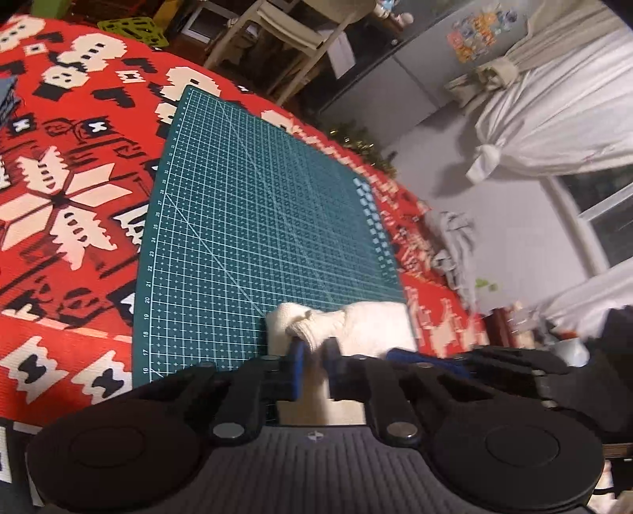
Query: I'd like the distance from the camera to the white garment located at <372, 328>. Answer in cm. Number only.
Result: 19.7
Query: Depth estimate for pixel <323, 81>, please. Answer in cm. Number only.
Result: 139.3
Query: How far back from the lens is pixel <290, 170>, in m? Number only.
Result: 0.304
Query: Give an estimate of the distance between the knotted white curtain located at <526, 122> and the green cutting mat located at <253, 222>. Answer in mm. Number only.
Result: 1474
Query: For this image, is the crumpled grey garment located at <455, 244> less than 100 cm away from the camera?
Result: yes
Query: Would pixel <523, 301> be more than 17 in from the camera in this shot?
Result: yes
